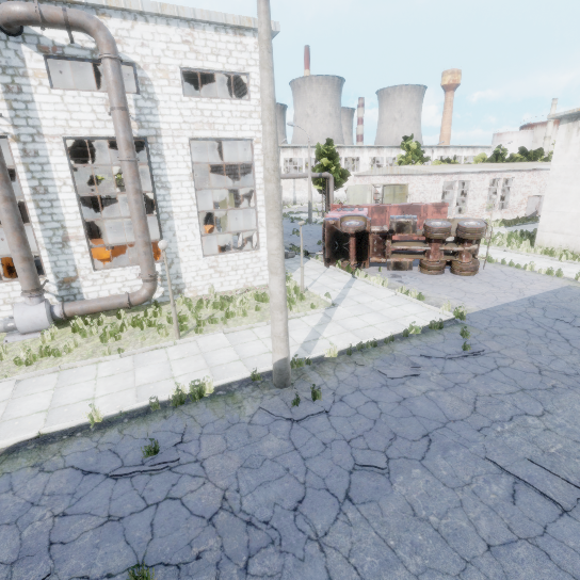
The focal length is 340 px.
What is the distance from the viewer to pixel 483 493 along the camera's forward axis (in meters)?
5.86

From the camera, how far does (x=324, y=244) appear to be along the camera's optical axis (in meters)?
19.9

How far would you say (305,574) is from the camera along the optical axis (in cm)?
477

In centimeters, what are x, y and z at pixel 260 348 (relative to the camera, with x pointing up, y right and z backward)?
(-191, -96, -1115)

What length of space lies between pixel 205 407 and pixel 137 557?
3.46 meters

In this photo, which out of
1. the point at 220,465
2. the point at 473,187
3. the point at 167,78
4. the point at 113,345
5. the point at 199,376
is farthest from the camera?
the point at 473,187

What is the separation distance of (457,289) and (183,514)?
14.5m

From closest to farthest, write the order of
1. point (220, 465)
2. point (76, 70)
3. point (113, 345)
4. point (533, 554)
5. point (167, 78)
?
point (533, 554)
point (220, 465)
point (113, 345)
point (167, 78)
point (76, 70)

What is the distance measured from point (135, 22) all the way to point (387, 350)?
1464 cm

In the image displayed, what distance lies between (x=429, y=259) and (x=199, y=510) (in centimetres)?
1649

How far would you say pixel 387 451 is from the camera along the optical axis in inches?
269

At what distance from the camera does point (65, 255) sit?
535 inches

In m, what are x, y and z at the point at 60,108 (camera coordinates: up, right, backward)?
(6.48, -8.20, -12.32)

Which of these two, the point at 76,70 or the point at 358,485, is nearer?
the point at 358,485

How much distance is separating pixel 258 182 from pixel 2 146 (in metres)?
21.8

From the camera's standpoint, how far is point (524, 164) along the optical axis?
40025 millimetres

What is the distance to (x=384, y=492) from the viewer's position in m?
5.96

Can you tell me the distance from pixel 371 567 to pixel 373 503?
1028 mm

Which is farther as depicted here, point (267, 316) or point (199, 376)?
point (267, 316)

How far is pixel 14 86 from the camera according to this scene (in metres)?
11.7

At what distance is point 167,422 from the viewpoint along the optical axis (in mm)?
7755

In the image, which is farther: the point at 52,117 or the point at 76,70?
the point at 76,70

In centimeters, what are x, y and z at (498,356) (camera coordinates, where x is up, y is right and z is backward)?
(-200, 622, -1011)
